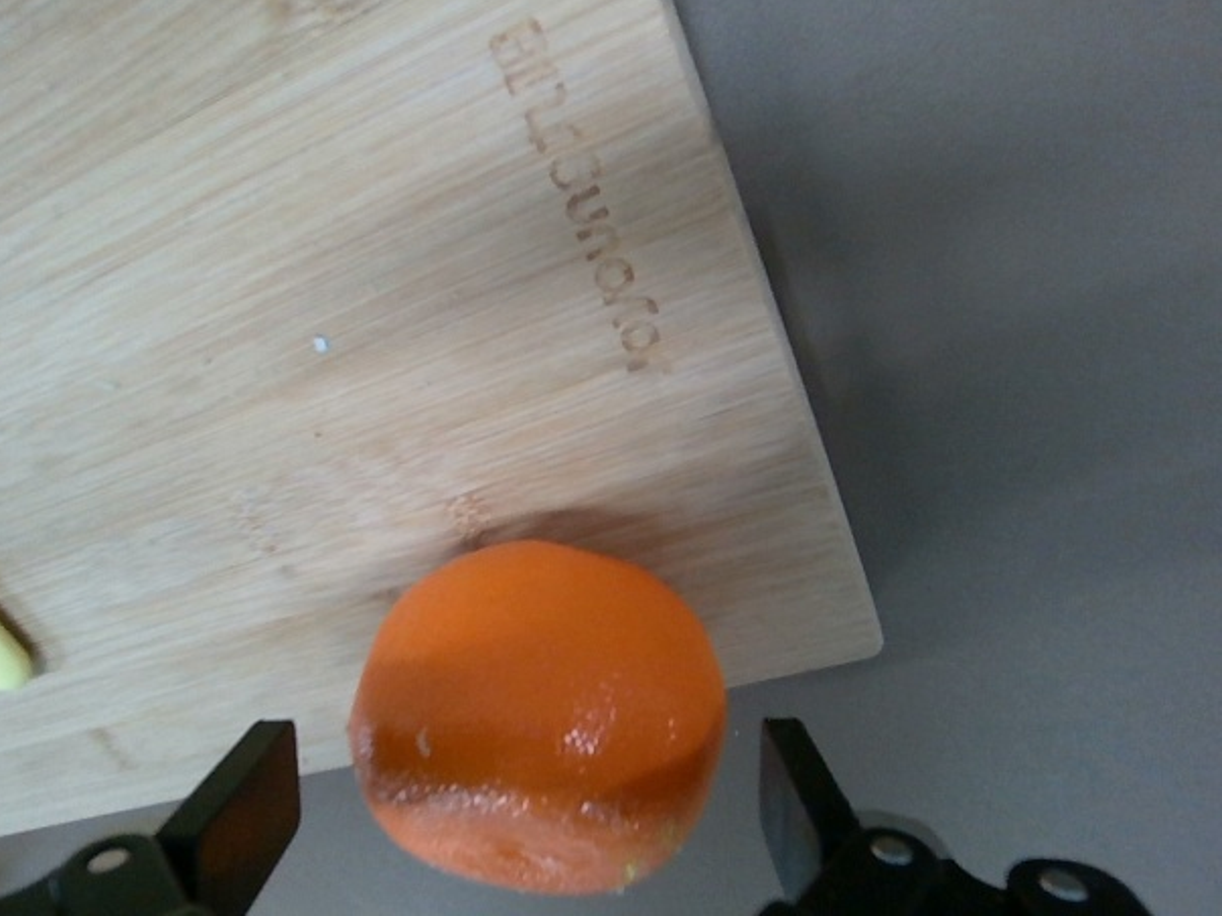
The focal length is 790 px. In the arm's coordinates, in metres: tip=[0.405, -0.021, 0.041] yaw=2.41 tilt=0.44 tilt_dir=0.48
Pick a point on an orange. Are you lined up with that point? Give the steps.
Orange: at (538, 716)
Going straight down, the gripper lands at: (530, 735)
Gap right in the image ≈ 0.006 m
Gap up in the image ≈ 0.026 m
Image right, in the arm's axes = (cos(yaw), sin(yaw)) = (cos(2.41), sin(2.41)) = (-0.744, 0.668)
Image up, in the arm's axes = (-sin(yaw), cos(yaw)) = (-0.668, -0.744)
Move = gap right × image right + gap up × image up = 0.006 × (-0.744, 0.668) + 0.026 × (-0.668, -0.744) = (-0.022, -0.015) m
New position = tip + move = (0.405, -0.021) + (-0.022, -0.015) = (0.383, -0.036) m
Length of the move = √((-0.022)² + (-0.015)²) = 0.027 m
Lined up (within 0.02 m)? 0.027 ≥ 0.02, so no
